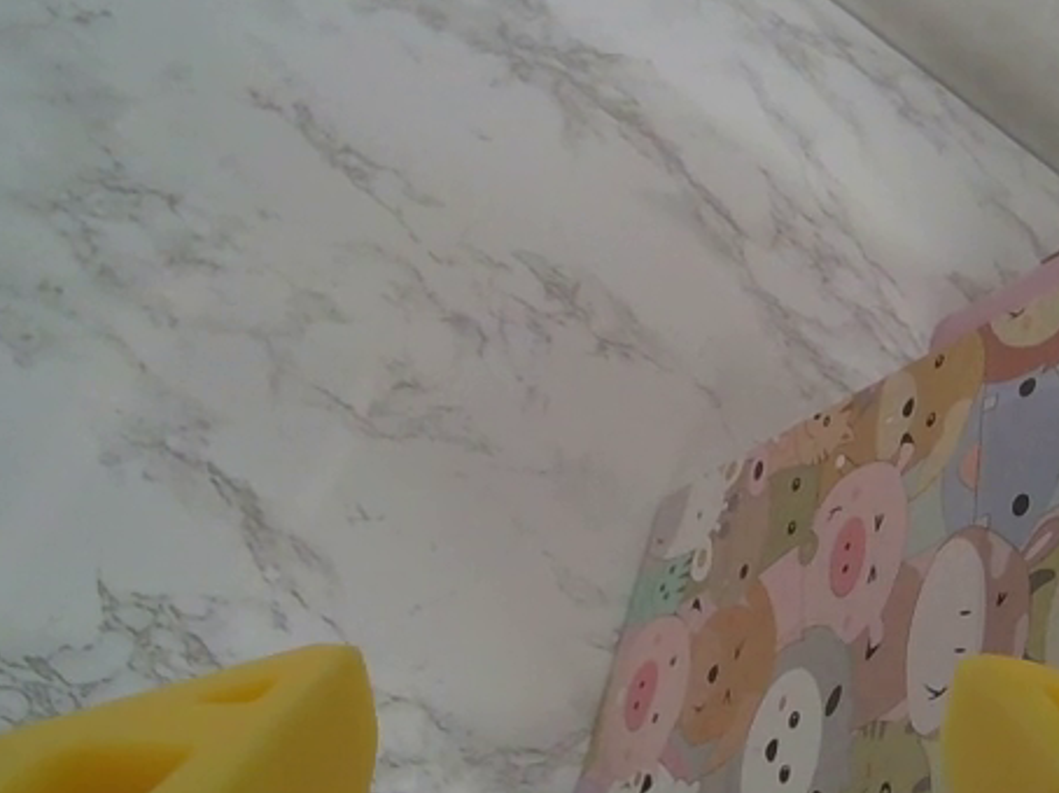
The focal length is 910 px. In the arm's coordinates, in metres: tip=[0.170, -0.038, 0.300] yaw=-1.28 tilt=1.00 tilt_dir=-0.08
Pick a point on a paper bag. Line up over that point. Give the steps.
Paper bag: pixel (913, 651)
Going straight down, the gripper lands at: (270, 758)
Offset right in the image: about 0.132 m
Offset up in the image: about 0.027 m
Image right, in the arm's axes = (cos(yaw), sin(yaw)) = (cos(-1.28), sin(-1.28)) = (0.287, -0.958)
Image up, in the arm's axes = (-sin(yaw), cos(yaw)) = (0.958, 0.287)
Move = offset right * image right + offset up * image up = 0.132 * (0.287, -0.958) + 0.027 * (0.958, 0.287) = (0.064, -0.119) m
Target = tip + move = (0.170, -0.038) + (0.064, -0.119) = (0.234, -0.157) m
Distance to move = sqrt(0.064^2 + (-0.119)^2) = 0.135 m
Lined up to begin with (within 0.02 m)? 0.135 >= 0.02, so no
